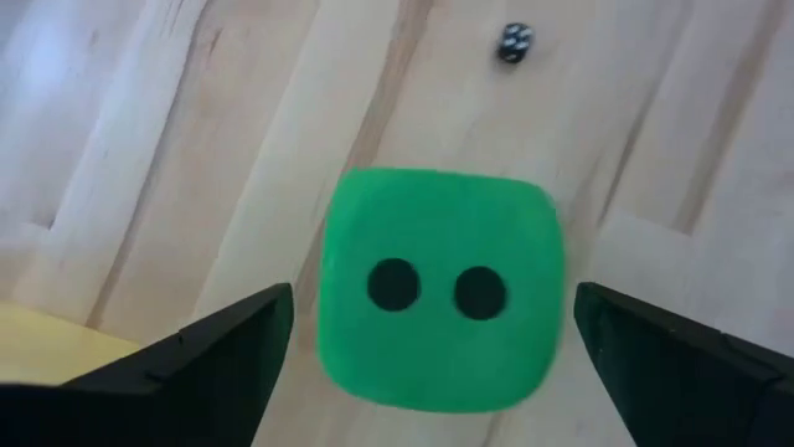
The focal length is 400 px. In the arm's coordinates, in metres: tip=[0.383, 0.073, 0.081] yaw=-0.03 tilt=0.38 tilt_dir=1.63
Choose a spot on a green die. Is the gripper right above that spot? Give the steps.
Green die: pixel (442, 271)
Where the gripper would land: (435, 290)
Gap right in the image ≈ 0.002 m
Gap up in the image ≈ 0.006 m
Image right, in the arm's axes = (cos(yaw), sin(yaw)) = (cos(-0.03), sin(-0.03)) = (1.000, -0.030)
Image up, in the arm's axes = (-sin(yaw), cos(yaw)) = (0.030, 1.000)
Move = gap right · image right + gap up · image up = 0.002 · (1.000, -0.030) + 0.006 · (0.030, 1.000) = (0.002, 0.006) m
Goal = tip + move = (0.383, 0.073) + (0.002, 0.006) = (0.385, 0.079) m
Distance to move = √(0.002² + 0.006²) = 0.006 m
Lined up (within 0.02 m)? 0.006 < 0.02, so yes
